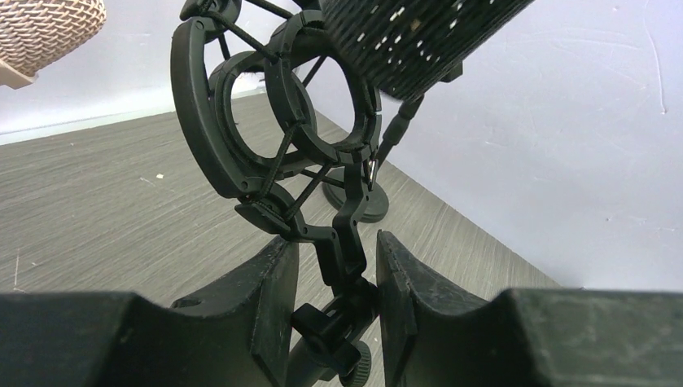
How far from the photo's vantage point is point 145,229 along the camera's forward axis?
346 millimetres

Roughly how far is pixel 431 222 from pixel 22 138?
548 millimetres

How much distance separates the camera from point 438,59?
0.088m

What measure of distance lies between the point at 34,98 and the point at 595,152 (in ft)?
2.505

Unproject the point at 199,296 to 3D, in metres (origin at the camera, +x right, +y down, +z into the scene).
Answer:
(-0.032, 0.023, 0.078)

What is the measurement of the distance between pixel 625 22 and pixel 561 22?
0.078 meters

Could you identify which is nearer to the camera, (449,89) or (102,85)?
(102,85)

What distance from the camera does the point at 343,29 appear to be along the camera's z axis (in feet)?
0.298

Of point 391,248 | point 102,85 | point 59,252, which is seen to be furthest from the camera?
point 102,85

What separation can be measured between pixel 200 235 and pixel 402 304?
33.3cm

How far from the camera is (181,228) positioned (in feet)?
1.198

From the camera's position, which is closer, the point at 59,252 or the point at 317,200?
the point at 59,252

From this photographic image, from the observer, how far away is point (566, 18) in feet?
1.699

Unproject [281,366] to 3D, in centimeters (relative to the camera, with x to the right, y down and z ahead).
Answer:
(-1.8, 5.1, 10.4)

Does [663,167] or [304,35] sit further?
[663,167]

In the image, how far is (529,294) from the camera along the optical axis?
0.034 meters

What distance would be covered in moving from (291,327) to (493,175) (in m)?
0.593

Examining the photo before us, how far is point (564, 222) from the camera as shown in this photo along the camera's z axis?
0.610 metres

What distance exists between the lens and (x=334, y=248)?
12.9 cm

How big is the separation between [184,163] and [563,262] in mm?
650

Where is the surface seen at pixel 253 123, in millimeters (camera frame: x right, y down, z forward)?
(-145, -116, 581)

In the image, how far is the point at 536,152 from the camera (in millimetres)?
594

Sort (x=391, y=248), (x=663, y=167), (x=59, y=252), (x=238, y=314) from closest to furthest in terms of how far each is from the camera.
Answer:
(x=238, y=314) → (x=391, y=248) → (x=59, y=252) → (x=663, y=167)
